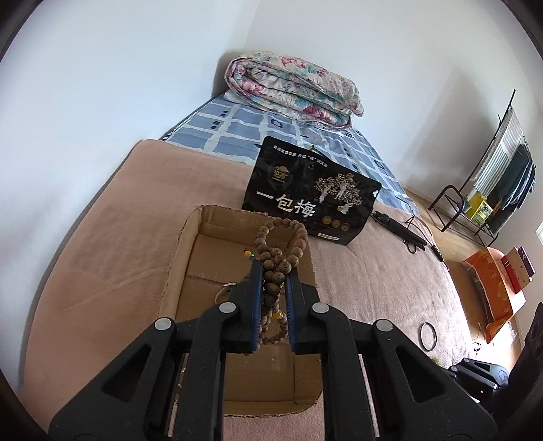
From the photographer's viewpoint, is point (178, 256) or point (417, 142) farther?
point (417, 142)

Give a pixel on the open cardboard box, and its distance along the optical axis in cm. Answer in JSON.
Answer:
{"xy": [176, 271], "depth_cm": 22.7}

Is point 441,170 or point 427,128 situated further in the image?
point 441,170

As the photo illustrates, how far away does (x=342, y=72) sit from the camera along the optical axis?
1194 mm

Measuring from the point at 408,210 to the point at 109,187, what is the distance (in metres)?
0.951

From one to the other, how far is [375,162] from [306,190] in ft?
2.763

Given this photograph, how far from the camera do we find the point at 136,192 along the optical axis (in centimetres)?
33.3

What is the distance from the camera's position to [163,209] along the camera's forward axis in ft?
1.092

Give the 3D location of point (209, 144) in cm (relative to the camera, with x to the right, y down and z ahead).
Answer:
(-18.2, -20.1, 56.6)

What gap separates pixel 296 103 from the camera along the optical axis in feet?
3.138

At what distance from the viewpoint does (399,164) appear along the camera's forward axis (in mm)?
1668

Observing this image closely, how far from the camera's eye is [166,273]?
25.8 cm

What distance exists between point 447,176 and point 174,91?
8.222 feet

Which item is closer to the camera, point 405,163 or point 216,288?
point 216,288

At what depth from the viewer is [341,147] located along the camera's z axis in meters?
0.943

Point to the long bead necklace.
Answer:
(277, 261)

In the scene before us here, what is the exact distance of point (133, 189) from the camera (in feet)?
1.103

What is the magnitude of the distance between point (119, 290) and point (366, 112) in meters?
1.752

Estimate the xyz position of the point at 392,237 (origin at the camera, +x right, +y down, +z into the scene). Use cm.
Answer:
(33.5, 6.5, 51.3)
